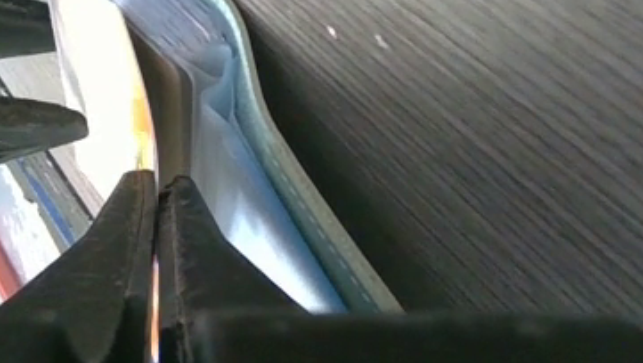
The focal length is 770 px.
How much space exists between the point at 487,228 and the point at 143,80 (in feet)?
0.261

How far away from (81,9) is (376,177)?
3.18 inches

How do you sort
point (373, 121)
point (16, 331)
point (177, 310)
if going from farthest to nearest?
1. point (373, 121)
2. point (177, 310)
3. point (16, 331)

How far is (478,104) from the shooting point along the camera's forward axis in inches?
4.38

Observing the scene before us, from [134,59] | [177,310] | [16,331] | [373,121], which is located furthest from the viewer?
[134,59]

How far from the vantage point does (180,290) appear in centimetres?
8.7

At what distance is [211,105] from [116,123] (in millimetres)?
46

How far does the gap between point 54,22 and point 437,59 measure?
0.114m

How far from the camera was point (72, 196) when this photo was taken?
1.250 feet

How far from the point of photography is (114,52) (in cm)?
16.9

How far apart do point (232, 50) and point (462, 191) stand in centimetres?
5.4

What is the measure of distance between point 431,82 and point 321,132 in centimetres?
3.6

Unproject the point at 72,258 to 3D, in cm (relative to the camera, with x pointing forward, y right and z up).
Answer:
(9.5, -3.1, -1.0)

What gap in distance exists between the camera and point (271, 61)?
150mm

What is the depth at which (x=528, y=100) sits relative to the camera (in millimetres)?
103

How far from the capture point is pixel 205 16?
152mm

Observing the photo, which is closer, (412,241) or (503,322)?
(503,322)

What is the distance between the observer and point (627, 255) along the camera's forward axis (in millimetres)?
104

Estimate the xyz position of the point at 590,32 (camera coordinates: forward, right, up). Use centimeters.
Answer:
(9.1, 2.9, 1.7)

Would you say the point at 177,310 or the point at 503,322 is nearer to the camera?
the point at 503,322

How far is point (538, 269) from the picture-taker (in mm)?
119

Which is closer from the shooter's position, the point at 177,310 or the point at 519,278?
the point at 177,310

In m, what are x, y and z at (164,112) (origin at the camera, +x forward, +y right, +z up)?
(0.166, -0.034, 0.015)
